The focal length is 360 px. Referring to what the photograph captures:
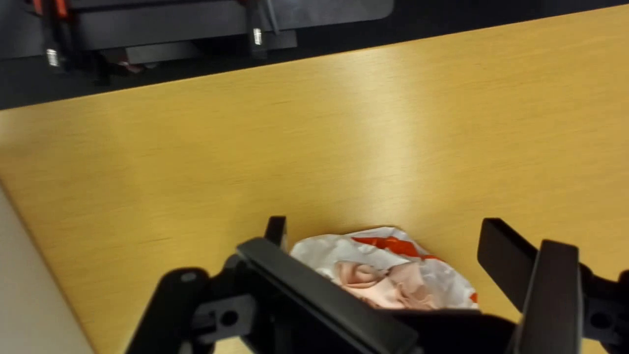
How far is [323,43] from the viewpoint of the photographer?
48.5cm

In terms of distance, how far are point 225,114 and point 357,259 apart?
0.819ft

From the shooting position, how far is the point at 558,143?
539mm

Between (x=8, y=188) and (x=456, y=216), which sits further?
(x=456, y=216)

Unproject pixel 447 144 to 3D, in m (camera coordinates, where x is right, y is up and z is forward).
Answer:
(0.186, 0.049, 0.514)

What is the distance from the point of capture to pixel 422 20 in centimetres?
49.4

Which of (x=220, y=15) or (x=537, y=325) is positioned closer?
(x=537, y=325)

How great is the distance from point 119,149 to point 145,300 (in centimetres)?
21.6

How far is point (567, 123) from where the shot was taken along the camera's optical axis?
0.532 m

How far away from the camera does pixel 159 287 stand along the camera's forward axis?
0.322 ft

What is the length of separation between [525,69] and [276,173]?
372 mm

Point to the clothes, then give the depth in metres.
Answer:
(397, 290), 0.449 metres

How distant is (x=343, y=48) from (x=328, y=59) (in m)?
0.040

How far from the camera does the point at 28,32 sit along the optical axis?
41.9 cm

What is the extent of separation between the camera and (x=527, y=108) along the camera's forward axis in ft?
1.695

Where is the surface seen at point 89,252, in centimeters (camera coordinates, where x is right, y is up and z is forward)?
(-29.9, -9.8, 47.6)

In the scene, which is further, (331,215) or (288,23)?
(331,215)

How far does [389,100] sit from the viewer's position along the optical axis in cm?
48.4
